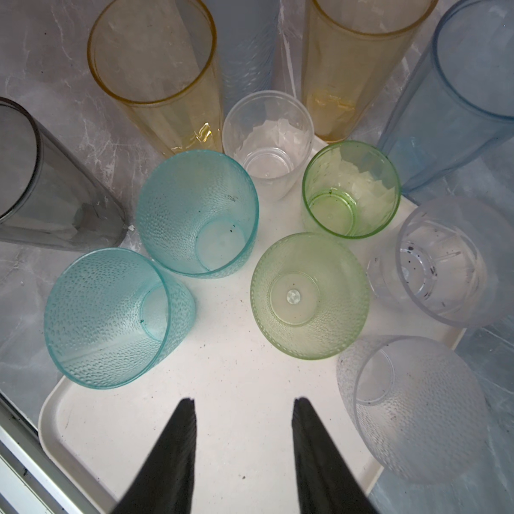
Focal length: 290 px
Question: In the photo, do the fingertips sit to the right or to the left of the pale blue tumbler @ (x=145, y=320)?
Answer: right

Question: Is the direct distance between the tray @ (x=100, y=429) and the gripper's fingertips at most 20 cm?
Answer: no

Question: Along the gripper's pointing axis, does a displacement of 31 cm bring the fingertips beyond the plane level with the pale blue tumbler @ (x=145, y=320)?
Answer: yes

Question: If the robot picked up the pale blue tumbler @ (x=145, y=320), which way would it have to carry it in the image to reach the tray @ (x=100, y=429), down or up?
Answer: down

